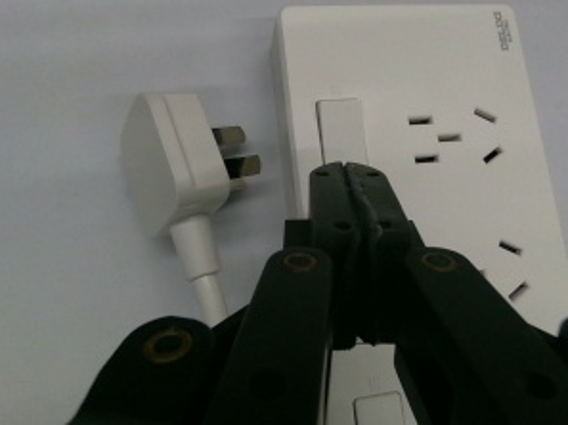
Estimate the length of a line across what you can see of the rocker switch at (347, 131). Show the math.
Real span ≈ 1.4 cm
Edges: (320, 134), (364, 130)
Span in pixels = √((364 − 320)² + (134 − 130)²) = 44 px
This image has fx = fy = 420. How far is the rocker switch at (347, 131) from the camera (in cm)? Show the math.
Depth = focal length × real span ÷ span in pixels = 420 × 1.4 ÷ 44 = 13.4 cm
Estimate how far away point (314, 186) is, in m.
0.093
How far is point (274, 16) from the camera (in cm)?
16.0
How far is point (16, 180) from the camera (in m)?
0.135
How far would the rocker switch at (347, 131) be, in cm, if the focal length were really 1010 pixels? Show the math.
Depth = focal length × real span ÷ span in pixels = 1010 × 1.4 ÷ 44 = 32.1 cm
